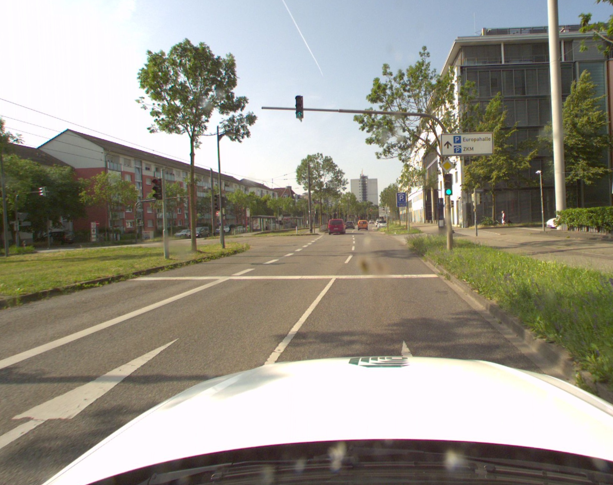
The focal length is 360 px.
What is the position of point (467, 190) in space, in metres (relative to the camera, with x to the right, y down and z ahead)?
(17.09, -5.36, 35.12)

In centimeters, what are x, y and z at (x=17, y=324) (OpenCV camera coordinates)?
(-442, 125, 676)

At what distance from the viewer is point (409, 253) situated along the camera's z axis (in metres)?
16.3

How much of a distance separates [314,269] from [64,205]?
151ft

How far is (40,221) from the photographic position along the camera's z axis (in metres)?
48.4

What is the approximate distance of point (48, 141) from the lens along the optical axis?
212 feet

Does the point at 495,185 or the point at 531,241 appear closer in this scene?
the point at 531,241

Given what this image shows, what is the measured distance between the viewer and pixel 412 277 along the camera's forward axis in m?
9.38

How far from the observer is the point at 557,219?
20.3m

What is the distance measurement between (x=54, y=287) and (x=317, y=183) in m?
43.6

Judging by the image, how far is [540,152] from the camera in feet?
119

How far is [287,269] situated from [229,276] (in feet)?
6.48

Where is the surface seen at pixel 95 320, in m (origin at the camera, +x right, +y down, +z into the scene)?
(-3.30, 1.22, 6.71)

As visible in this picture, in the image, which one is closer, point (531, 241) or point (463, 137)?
point (463, 137)

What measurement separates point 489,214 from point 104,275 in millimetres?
37545

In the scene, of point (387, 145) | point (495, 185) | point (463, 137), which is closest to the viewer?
point (463, 137)

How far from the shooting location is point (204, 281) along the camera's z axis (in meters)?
10.5

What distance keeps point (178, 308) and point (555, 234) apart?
2117 centimetres

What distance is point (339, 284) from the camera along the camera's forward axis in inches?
351

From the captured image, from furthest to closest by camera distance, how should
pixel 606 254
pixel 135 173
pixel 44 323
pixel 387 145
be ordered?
1. pixel 135 173
2. pixel 387 145
3. pixel 606 254
4. pixel 44 323

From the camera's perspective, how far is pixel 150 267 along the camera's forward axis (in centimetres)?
1296

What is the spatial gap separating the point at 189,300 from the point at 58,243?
2153 inches
